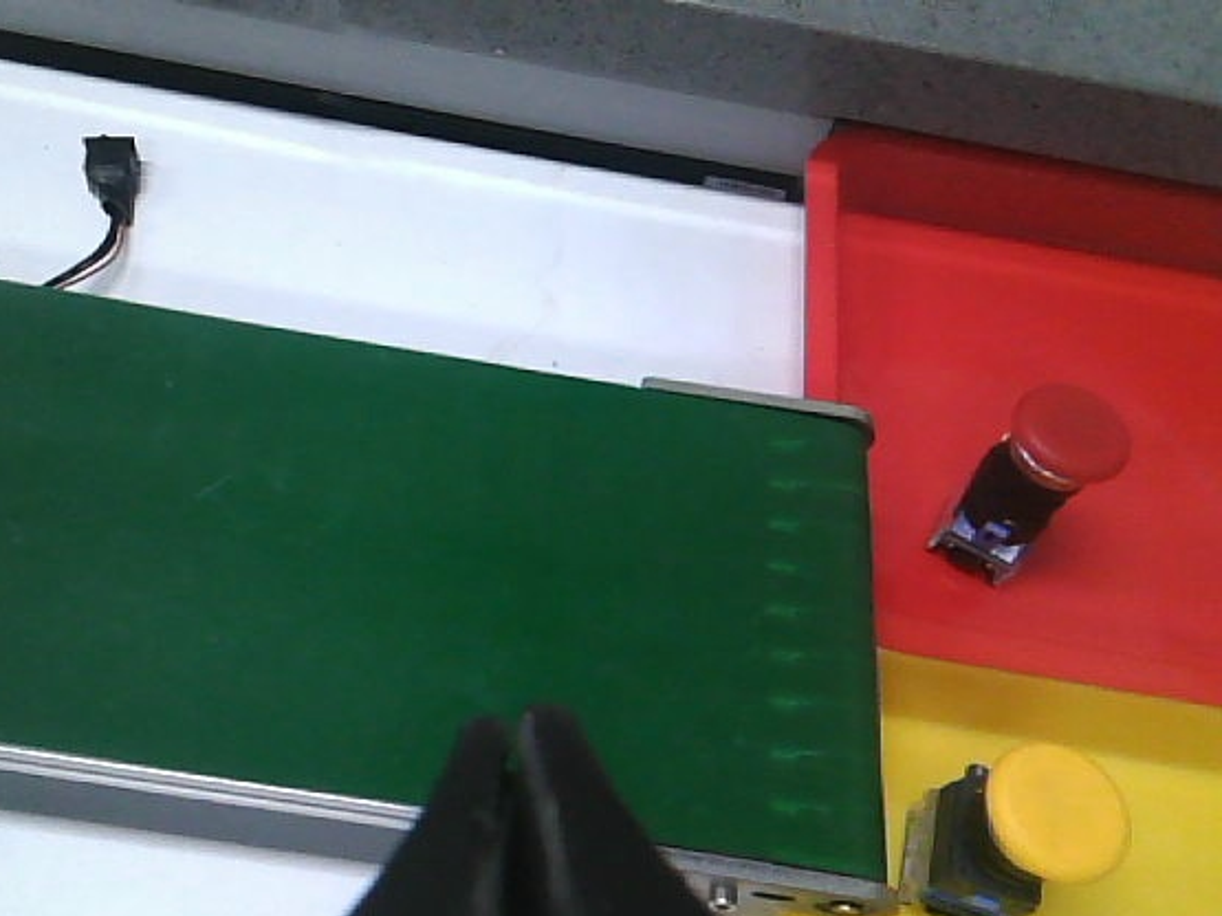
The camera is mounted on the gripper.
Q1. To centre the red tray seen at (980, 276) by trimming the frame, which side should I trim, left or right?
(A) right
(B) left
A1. (B)

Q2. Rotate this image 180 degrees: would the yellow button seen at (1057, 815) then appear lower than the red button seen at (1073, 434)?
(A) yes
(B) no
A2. (B)

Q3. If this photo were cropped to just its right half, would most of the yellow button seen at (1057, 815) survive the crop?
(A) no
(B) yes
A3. (B)

